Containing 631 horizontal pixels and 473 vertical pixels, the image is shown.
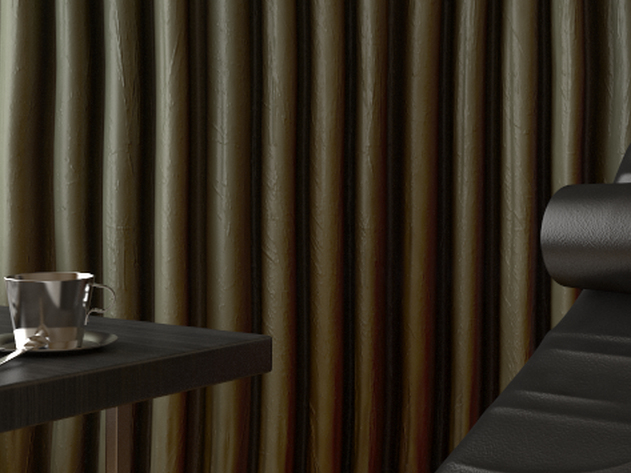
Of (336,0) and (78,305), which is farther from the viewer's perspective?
(336,0)

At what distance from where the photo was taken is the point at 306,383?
2.31 meters

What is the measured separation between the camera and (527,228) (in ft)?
7.44

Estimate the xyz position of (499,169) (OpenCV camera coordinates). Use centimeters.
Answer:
(37, -13, 232)

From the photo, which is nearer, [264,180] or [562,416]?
[562,416]

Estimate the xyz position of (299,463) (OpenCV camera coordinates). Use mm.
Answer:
(-29, 437, 2318)

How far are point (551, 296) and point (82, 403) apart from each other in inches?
51.2

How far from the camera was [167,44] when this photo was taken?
2175 mm

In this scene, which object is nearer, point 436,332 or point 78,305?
point 78,305

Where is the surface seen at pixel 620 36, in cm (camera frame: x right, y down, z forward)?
(58, -38, 221)

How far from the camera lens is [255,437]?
7.50 ft

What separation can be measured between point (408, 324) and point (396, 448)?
253mm

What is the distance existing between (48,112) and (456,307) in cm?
88

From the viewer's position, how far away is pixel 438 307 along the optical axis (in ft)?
7.81

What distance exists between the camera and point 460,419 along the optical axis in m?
2.33

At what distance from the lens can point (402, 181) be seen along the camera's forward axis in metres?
2.30

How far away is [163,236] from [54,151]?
28 cm

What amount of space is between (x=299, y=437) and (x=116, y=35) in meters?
0.84

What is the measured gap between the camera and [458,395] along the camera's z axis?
2333 mm

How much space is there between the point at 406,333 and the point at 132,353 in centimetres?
108

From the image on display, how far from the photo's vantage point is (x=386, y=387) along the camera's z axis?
93.1 inches
